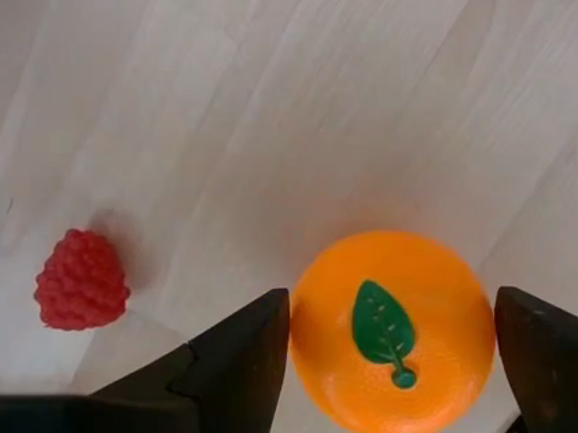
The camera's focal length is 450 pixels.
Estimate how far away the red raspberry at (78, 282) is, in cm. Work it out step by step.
Actual span ≈ 2.6 cm
Edge pixels: (64, 233), (91, 327)
Apparent span = √((91 − 64)² + (327 − 233)²) = 98 px
Distance from the camera = focal length × actual span ÷ apparent span = 450 × 2.6 ÷ 98 = 11.9 cm
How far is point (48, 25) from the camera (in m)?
0.10
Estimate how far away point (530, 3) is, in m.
0.11
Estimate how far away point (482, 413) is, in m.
0.14
